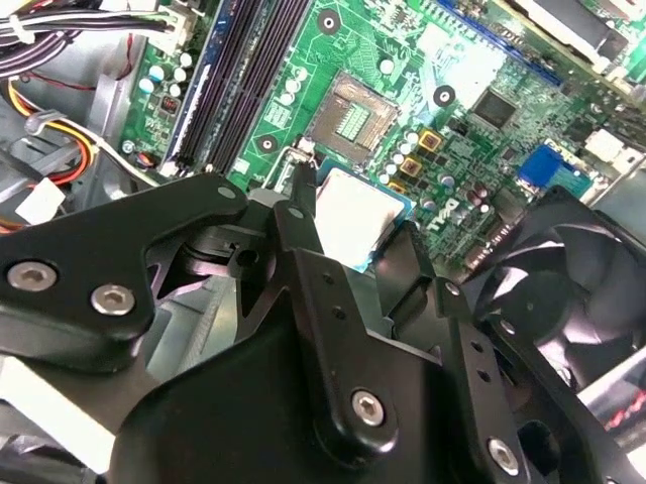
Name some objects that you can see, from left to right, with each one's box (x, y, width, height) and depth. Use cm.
- multicolored wire bundle: [0, 0, 172, 79], 16.5 cm
- multicolored wire bundle: [7, 82, 89, 104], 22.4 cm
- green computer motherboard: [121, 2, 96, 157], 23.3 cm
- green computer motherboard: [123, 0, 523, 279], 22.9 cm
- metal CPU socket: [310, 73, 88, 90], 23.1 cm
- black cooling fan: [463, 188, 183, 202], 17.2 cm

